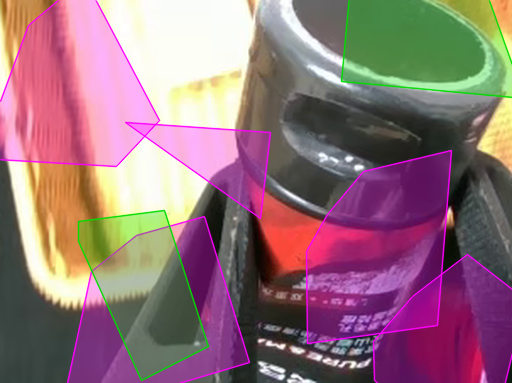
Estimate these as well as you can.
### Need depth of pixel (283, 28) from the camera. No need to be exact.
About 0.09 meters.

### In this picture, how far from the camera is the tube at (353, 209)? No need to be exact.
About 0.10 meters.

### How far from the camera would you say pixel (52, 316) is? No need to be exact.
About 0.35 meters.

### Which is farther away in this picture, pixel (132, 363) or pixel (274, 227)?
Pixel (274, 227).

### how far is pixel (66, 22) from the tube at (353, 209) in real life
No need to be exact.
About 0.31 meters.

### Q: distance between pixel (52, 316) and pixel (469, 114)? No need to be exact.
About 0.32 meters.

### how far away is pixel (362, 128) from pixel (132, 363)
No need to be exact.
About 0.05 meters.

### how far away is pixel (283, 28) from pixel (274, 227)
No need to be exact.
About 0.04 meters.

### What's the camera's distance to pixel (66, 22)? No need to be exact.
About 0.35 meters.

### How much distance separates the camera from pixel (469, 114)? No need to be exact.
About 0.09 meters.

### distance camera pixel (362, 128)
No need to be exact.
About 0.09 meters.

